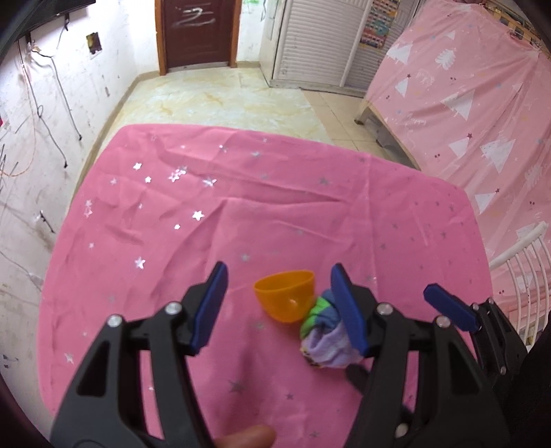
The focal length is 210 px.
* **dist pixel 346,185 to the soft balled-up cloth at 327,341:** 16.7 cm
* **sensor-to-pink tablecloth at 241,193 distance:** 20.0 cm
* **farther one between pixel 282,160 and pixel 393,104:** Pixel 393,104
* **estimated depth of the orange plastic cup:** 12.4 cm
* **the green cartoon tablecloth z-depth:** Not visible
